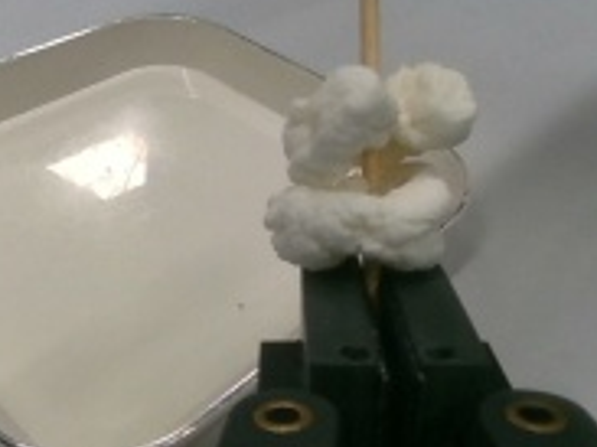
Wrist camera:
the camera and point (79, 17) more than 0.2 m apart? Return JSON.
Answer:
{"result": true}
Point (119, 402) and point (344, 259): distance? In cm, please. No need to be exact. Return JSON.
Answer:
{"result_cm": 9}
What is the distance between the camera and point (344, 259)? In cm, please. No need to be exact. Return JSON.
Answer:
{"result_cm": 9}
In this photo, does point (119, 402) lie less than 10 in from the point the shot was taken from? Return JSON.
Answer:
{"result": true}
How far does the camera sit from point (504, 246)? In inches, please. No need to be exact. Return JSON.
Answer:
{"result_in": 8}
